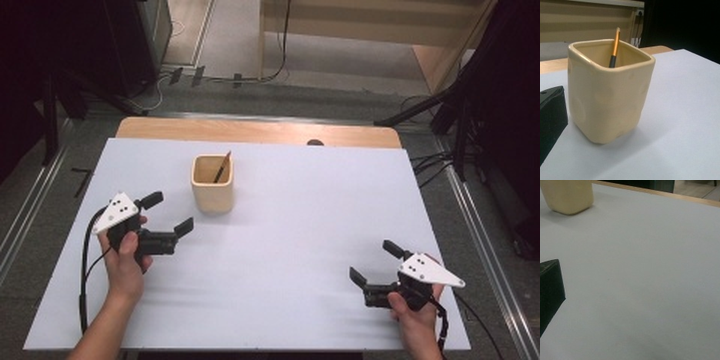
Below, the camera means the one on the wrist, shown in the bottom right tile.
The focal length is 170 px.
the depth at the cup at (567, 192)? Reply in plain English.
About 0.320 meters from the camera.
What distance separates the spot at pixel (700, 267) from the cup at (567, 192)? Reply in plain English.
Somewhere around 0.276 meters.
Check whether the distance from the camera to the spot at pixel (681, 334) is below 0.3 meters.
Yes.
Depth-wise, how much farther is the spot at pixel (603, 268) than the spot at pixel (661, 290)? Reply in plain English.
Estimated 0.033 meters.
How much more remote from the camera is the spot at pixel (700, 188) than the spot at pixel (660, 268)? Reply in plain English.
Around 2.602 meters deeper.
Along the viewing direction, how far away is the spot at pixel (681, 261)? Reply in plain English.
Its depth is about 0.225 meters.
